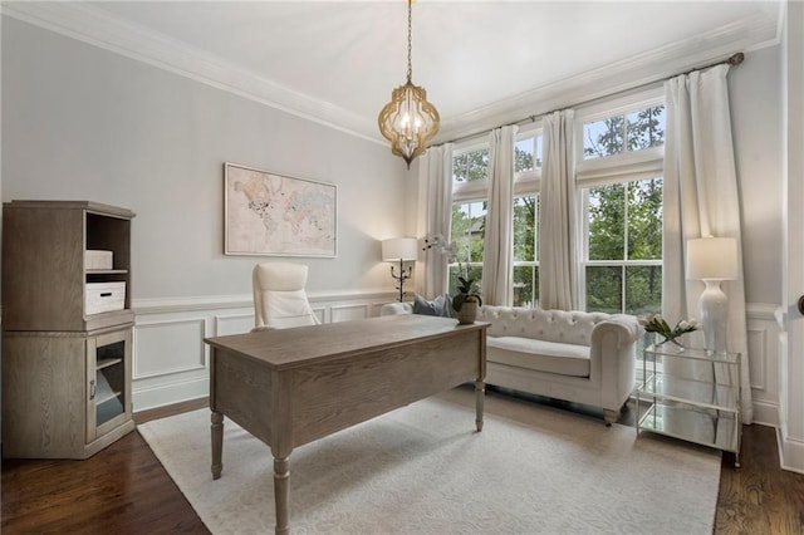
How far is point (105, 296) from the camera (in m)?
2.410
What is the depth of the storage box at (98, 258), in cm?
239.3
